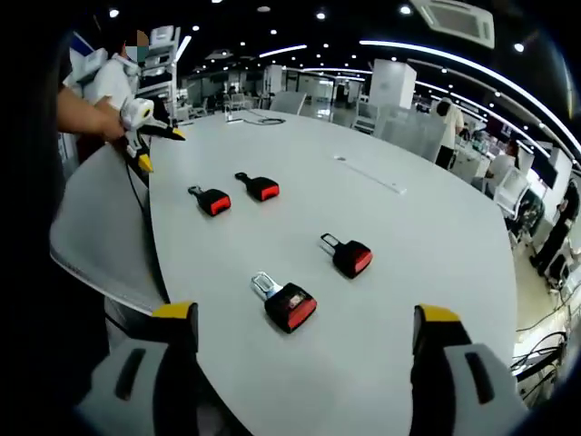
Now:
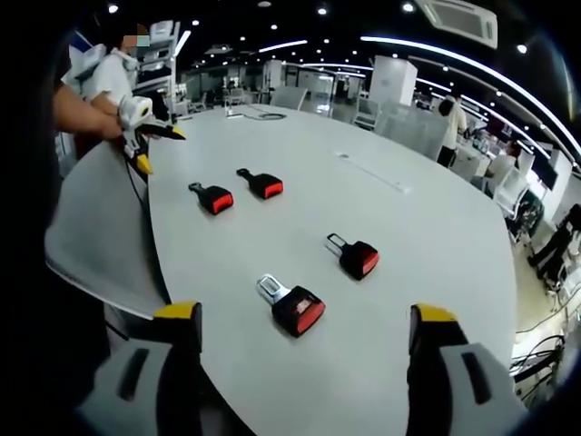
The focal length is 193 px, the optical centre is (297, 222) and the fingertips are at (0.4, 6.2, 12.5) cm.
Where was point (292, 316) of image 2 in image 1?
[284, 312]
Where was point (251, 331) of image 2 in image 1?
[245, 327]
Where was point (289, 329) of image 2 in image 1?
[281, 325]
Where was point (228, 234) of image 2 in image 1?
[225, 235]
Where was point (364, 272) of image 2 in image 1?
[357, 271]
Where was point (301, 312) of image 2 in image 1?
[293, 308]
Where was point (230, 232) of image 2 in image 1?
[226, 233]
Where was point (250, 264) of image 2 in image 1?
[245, 264]
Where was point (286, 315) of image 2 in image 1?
[279, 311]
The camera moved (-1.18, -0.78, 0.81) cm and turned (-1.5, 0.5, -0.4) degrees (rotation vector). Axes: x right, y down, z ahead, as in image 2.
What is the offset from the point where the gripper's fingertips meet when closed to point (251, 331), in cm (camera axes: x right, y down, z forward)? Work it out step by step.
Match in image 1: (245, 327)
Lens distortion: too large to triangulate
Estimated depth ≈ 19.3 cm
Right of the camera ≈ -5.3 cm
Down from the camera ≈ 12.7 cm
Offset = (right, down, depth) − fingertips = (-5.3, 12.7, 19.3) − (0.4, 6.2, 12.5) = (-5.7, 6.5, 6.8) cm
Between the fingers? no
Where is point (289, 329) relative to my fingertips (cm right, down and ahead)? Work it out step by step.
Match in image 1: (281, 325)
Lens distortion: too large to triangulate
Estimated depth ≈ 19.2 cm
Right of the camera ≈ -0.9 cm
Down from the camera ≈ 12.0 cm
Offset = (right, down, depth) − fingertips = (-0.9, 12.0, 19.2) − (0.4, 6.2, 12.5) = (-1.3, 5.8, 6.7) cm
Between the fingers? no
